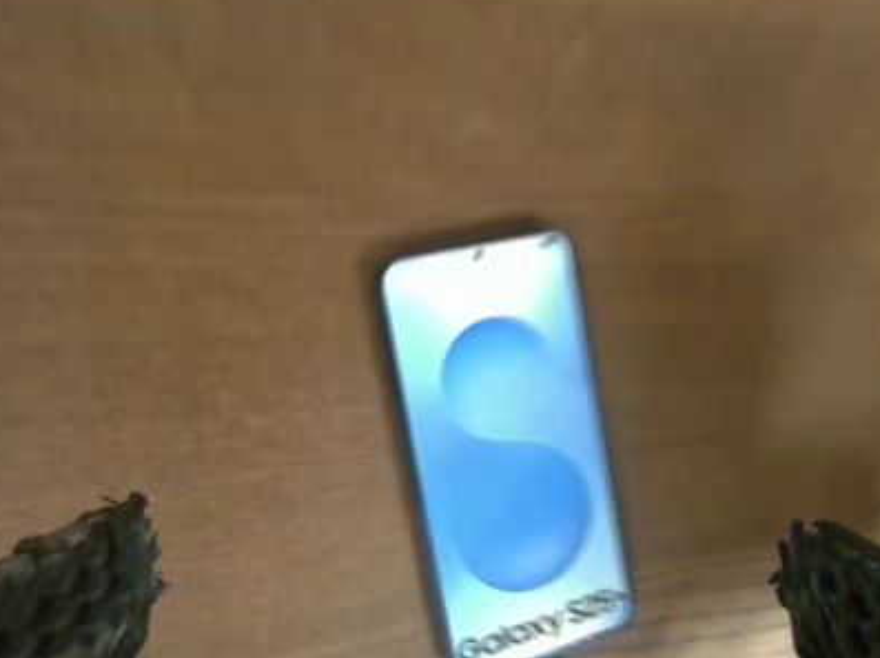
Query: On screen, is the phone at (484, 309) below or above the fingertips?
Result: above
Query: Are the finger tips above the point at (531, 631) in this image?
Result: yes
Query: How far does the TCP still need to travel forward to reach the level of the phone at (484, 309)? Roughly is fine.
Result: 0.16 meters
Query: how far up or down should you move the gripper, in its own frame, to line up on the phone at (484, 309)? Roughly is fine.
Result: down 0.05 meters
